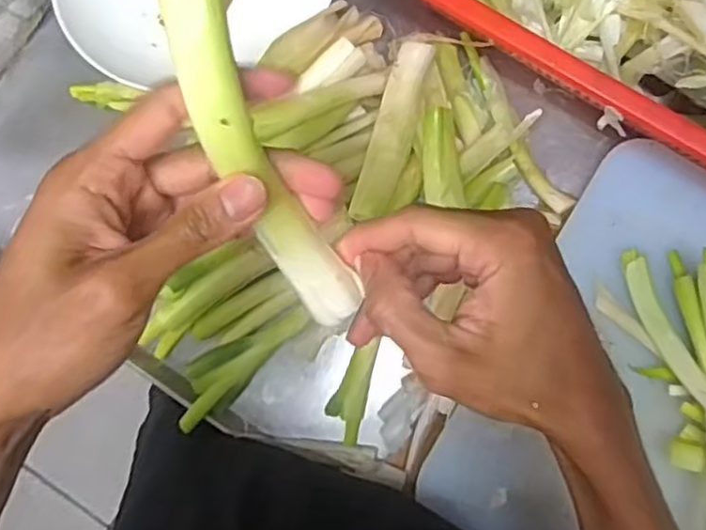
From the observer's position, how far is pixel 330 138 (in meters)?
0.546

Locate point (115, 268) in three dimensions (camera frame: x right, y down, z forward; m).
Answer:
(-0.076, -0.002, 0.246)

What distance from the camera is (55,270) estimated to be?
250mm

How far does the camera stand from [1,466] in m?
0.291

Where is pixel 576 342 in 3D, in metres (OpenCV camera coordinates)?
(0.094, 0.031, 0.277)

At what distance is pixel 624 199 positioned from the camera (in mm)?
518

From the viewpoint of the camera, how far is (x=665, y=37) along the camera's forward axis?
1.545 feet

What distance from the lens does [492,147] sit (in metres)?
0.531

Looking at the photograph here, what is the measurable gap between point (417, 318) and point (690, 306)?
309 millimetres

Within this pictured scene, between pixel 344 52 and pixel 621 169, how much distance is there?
0.247 metres

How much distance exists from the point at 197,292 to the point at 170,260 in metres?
0.320

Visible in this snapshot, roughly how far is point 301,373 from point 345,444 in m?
0.065

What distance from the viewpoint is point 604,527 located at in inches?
11.74

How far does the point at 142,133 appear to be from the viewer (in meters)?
0.256

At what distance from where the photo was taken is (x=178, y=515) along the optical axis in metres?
0.509

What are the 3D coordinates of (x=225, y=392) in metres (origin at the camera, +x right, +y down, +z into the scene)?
(-0.091, 0.091, 0.574)
